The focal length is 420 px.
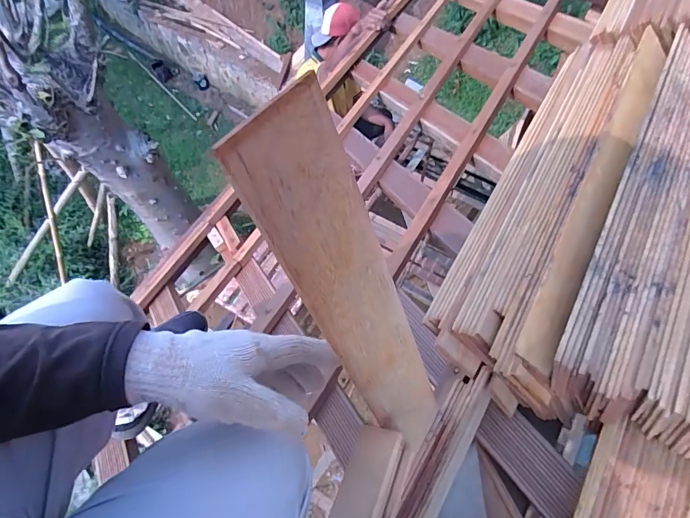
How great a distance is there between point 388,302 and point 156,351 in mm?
191

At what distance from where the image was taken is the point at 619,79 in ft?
2.188

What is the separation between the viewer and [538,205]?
58.2 cm

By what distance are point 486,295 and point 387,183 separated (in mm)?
548

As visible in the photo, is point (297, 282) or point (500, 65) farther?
point (500, 65)

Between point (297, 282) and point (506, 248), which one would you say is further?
point (506, 248)

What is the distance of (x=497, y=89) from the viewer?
1060 millimetres

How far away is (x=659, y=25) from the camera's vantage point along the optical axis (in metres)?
0.703

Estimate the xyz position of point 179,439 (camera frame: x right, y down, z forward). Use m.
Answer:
(-0.163, 0.178, 0.414)

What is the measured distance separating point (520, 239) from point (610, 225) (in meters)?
0.105

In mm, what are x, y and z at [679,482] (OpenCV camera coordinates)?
(327, 219, 409)

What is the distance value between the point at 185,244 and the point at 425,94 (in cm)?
77.3

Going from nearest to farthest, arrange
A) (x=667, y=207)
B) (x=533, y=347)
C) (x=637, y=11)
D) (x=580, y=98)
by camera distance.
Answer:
(x=533, y=347), (x=667, y=207), (x=580, y=98), (x=637, y=11)

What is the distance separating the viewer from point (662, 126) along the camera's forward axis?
57.2 cm

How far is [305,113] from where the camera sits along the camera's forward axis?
0.229m

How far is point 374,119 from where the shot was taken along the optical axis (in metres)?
2.525

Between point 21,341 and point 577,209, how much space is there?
1.952 feet

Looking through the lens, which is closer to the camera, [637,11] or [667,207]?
[667,207]

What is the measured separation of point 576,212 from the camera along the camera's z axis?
1.725ft

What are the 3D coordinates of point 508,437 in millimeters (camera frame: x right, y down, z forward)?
(219, 240, 561)

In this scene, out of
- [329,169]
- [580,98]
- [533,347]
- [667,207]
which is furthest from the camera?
[580,98]

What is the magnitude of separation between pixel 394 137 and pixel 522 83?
1.140 feet

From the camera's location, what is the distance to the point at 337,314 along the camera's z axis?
0.989ft
